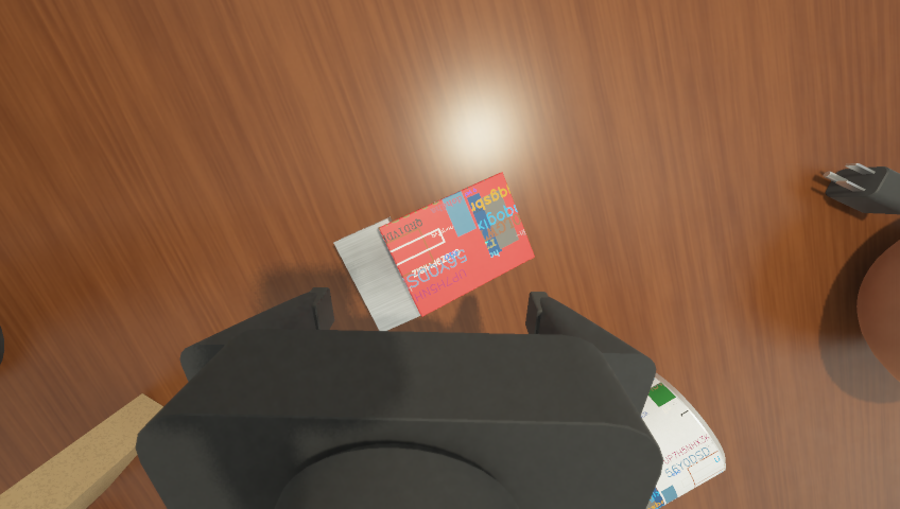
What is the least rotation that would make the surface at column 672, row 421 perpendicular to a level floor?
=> about 44 deg
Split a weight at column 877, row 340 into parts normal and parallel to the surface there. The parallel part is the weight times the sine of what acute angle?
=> about 60 deg
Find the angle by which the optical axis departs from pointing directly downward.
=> about 12 deg
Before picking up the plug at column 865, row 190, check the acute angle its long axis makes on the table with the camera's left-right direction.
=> about 21 deg
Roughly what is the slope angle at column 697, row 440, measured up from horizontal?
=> about 24 deg
